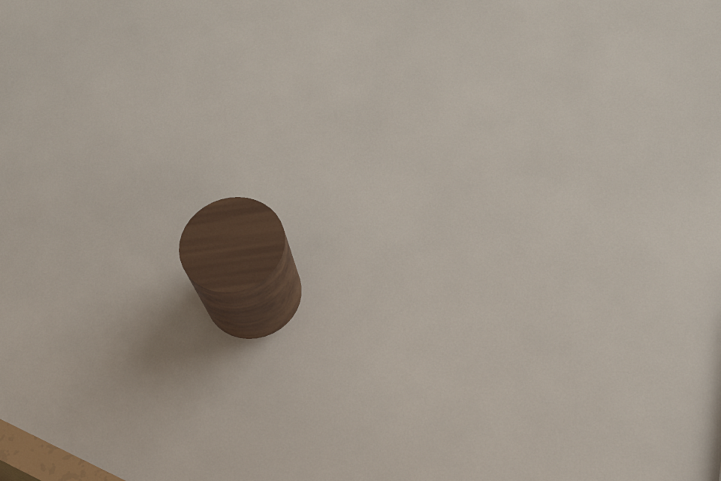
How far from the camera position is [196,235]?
364mm

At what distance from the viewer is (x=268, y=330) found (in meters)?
0.387

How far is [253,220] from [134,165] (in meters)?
0.095

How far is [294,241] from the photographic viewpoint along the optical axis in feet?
1.343

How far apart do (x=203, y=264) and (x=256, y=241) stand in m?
0.021

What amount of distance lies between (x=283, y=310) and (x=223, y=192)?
0.229 feet

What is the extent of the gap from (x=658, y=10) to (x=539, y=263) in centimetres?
14.0

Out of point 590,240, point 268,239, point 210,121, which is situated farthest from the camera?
point 210,121

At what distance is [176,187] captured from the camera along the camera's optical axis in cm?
42.7

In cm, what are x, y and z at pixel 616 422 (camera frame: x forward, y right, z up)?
(36.3, 9.4, -6.7)

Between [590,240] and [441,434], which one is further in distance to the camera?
[590,240]

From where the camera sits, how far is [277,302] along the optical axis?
0.373 m

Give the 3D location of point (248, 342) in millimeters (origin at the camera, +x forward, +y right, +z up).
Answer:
(390, -44, -40)

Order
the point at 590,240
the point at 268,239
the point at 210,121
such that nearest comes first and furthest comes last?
the point at 268,239
the point at 590,240
the point at 210,121

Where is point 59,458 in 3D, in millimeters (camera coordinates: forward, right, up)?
(197, -60, -43)

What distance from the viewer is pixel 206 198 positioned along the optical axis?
42.3cm

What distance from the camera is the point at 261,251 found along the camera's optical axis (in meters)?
0.359

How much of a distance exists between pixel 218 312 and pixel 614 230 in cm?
16.2

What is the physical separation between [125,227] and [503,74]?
17.8 cm

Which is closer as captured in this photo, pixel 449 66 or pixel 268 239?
pixel 268 239

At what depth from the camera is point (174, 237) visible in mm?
415

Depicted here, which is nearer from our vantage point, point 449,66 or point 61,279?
point 61,279

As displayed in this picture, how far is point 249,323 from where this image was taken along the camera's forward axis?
37.7cm
